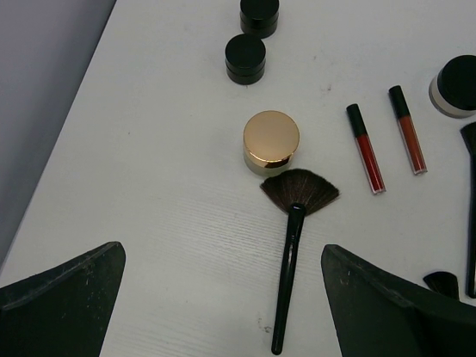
Decreasing the gripper's distance from the black fan brush at x=299, y=191 requires a lateral move to the right.
In image coordinates, the gripper lies on the following side of the tan round compact at x=271, y=133: left.
Along the image's vertical axis, the tan round compact at x=271, y=133 is displaced from the black fan brush at x=299, y=191 in this direction: up.
